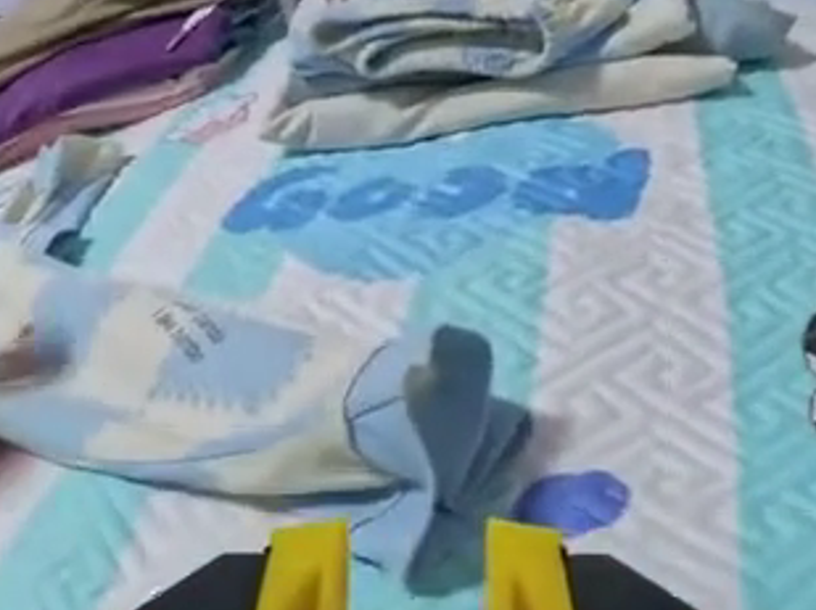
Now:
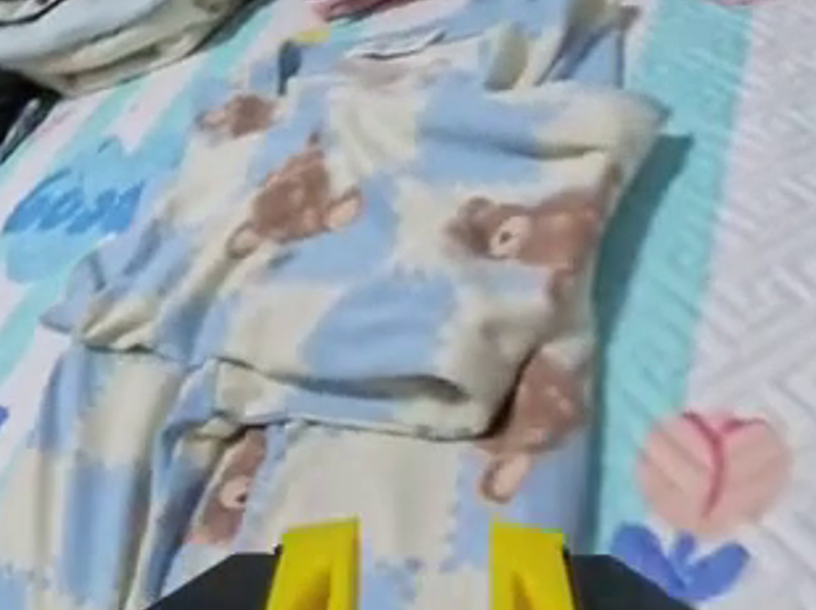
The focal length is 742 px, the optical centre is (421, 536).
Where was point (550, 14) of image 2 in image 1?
[48, 173]
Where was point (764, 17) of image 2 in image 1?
[209, 147]
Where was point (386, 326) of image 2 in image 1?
out of view
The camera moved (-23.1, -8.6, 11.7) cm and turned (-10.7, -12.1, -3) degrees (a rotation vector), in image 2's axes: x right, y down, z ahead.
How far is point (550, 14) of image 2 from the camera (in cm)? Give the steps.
Same point in image 1: (48, 173)
Lens distortion: too large to triangulate
Depth ≈ 34.6 cm
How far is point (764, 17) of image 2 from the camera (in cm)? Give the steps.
Same point in image 1: (209, 147)
Lens distortion: too large to triangulate
Depth ≈ 33.1 cm
